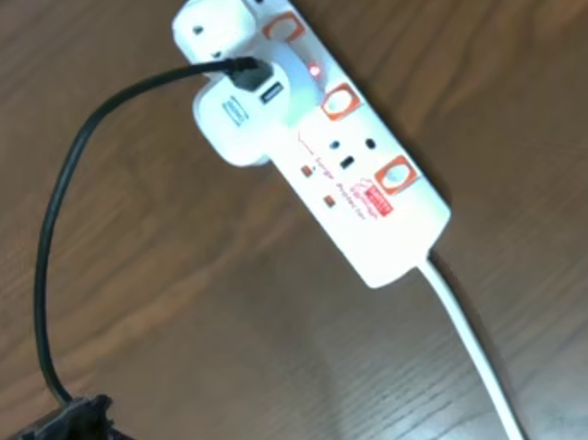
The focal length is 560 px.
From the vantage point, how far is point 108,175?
39.8 centimetres

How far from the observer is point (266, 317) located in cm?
37.2

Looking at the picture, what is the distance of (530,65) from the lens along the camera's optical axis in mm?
316

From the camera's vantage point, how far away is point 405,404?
34.9cm

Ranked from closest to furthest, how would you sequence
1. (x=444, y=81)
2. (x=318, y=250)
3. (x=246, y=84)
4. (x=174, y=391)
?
1. (x=246, y=84)
2. (x=444, y=81)
3. (x=318, y=250)
4. (x=174, y=391)

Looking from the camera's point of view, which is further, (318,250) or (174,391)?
(174,391)

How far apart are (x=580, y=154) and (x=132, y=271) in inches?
11.82

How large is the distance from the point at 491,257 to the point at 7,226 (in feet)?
1.103

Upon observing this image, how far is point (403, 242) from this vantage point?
0.317 meters

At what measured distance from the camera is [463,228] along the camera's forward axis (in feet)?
1.091

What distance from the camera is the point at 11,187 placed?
420 millimetres

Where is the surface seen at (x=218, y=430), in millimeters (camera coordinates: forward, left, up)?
(387, 50, -144)

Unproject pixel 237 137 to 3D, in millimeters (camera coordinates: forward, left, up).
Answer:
(308, 30, 44)

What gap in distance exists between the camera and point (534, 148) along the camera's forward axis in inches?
12.53

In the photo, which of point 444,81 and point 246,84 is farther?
point 444,81

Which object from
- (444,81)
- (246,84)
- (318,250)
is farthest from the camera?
(318,250)

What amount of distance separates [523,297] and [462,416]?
8.6 cm

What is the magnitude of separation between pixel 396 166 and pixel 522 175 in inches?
3.04

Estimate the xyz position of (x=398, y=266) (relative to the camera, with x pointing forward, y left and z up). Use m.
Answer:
(0.321, -0.062, -0.027)

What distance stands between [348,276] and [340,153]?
0.081 meters

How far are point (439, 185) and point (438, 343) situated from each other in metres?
0.099

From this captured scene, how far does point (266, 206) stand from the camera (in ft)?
1.204

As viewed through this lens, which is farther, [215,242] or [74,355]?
[74,355]
